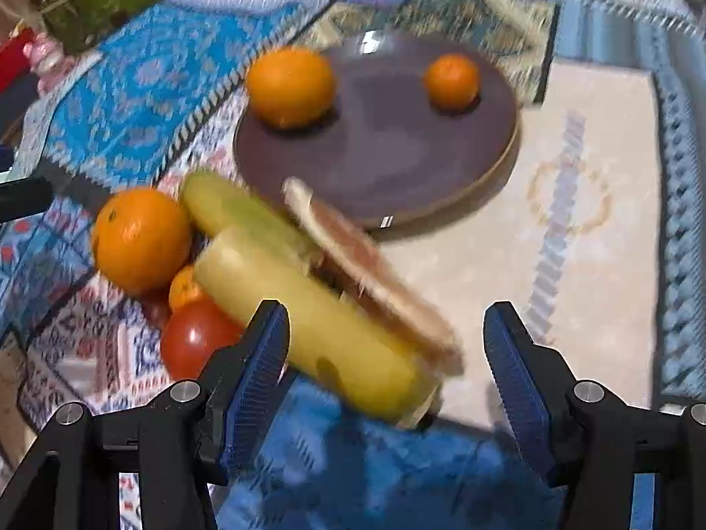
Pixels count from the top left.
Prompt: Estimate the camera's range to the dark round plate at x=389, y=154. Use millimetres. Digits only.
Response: 263

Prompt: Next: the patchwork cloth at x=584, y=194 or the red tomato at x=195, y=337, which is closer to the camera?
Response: red tomato

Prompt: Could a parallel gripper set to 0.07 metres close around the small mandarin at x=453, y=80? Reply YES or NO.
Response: YES

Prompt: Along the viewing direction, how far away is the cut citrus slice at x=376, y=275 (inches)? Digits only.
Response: 7.0

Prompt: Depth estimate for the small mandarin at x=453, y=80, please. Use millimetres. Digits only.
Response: 259

